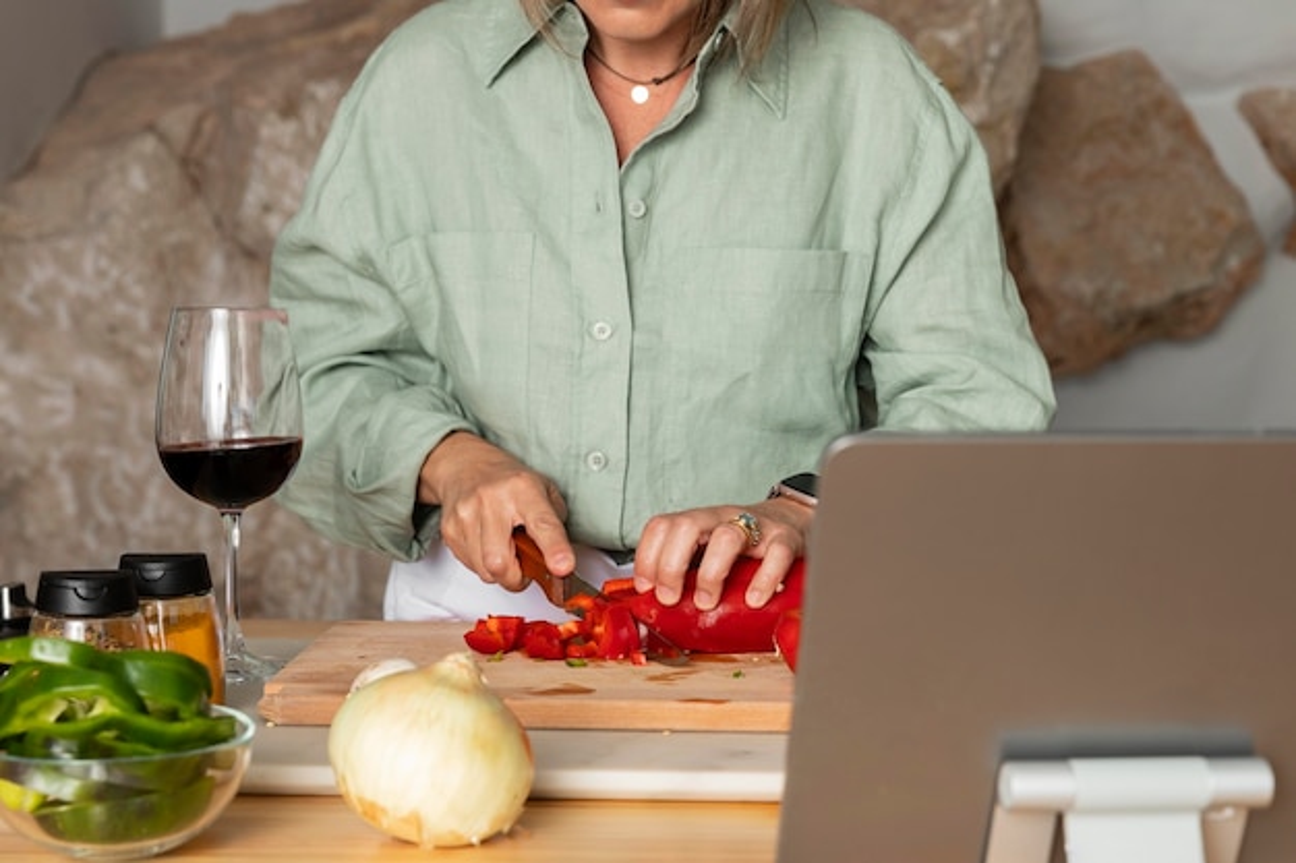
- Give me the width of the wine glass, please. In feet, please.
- In reality, the wine glass is 0.3 ft wide.
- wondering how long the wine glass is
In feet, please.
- The longest side of the wine glass is approximately 0.7 ft.
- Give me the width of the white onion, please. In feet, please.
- In reality, the white onion is 0.3 ft wide.
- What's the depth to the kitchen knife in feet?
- The kitchen knife has a depth from the camera of 5.9 ft.
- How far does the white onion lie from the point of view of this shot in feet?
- The white onion has a depth from the camera of 4.4 ft.
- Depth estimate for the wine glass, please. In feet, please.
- The wine glass appears at a camera distance of 5.4 ft.
